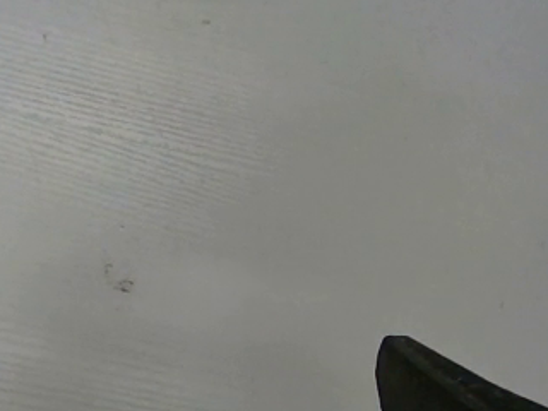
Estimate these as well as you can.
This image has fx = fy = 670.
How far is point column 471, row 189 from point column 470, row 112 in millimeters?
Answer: 38
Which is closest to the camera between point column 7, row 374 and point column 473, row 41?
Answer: point column 7, row 374
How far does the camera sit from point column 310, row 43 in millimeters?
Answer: 332
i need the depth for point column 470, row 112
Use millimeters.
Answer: 352
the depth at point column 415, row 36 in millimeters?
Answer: 345
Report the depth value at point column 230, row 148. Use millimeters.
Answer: 322
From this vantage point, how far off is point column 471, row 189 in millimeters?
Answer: 352
